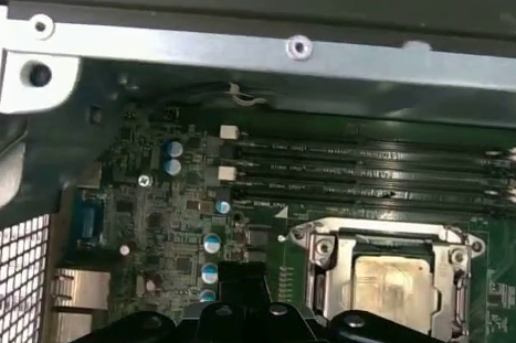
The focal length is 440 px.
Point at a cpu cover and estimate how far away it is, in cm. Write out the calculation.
Pixel: (382, 232)
Endpoints: (306, 257), (467, 287)
Apparent size = sqrt((467 - 306)**2 + (287 - 257)**2) = 164 px
Real size ~ 8.4 cm
Depth = focal length * real size / apparent size = 440 * 8.4 / 164 = 22.5 cm
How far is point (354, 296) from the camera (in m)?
0.218
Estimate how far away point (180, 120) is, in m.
0.232
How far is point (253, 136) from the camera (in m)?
0.229
